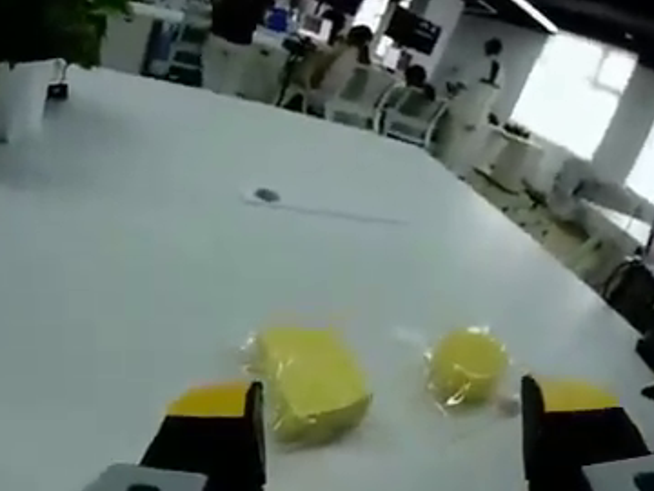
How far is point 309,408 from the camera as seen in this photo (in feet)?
0.871

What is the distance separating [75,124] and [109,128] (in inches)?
2.80

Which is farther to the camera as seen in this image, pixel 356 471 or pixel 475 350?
pixel 475 350

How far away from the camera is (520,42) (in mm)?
4963

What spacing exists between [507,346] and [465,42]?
6.834m

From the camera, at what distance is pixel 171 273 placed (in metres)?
0.385

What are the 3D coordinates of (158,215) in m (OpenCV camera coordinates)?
(-0.216, -0.033, 0.459)

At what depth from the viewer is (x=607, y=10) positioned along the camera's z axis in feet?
9.681

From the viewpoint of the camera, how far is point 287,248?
507 mm

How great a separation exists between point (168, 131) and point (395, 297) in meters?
0.524

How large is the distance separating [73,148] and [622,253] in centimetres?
247.7

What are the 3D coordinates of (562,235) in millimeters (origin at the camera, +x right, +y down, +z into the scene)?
(2576, -63, 3685)

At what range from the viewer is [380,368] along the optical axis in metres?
0.375

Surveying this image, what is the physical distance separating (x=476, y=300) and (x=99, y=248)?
20.31 inches

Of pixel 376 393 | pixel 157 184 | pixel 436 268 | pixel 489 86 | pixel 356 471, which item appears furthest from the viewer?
pixel 489 86

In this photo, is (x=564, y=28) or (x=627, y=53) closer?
(x=627, y=53)

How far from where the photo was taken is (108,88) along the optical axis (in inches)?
30.22

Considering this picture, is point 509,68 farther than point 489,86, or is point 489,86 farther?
point 509,68

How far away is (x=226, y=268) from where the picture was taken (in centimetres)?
42.9

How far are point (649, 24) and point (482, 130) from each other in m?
2.485

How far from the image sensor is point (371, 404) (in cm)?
33.2

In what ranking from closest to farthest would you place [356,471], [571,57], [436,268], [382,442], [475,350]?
[356,471]
[382,442]
[475,350]
[436,268]
[571,57]

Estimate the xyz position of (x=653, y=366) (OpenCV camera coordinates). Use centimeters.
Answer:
(59.6, 25.5, 50.7)
